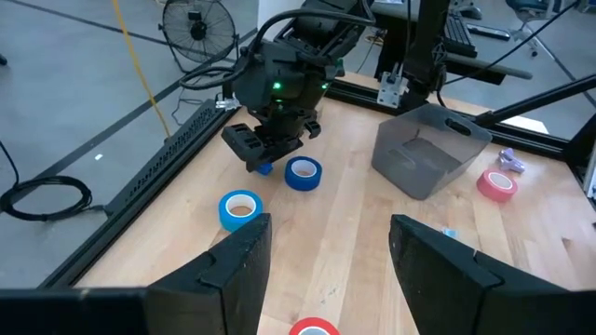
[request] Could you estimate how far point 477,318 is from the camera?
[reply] 0.06 m.
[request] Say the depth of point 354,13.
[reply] 0.36 m.
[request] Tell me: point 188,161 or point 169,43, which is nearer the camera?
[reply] Point 188,161.
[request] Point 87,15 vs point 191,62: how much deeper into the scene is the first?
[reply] 0.51 m.
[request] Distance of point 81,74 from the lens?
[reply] 2.32 m.
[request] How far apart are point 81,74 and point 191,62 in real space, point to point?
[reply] 0.84 m.
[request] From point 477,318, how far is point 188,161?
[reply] 0.51 m.
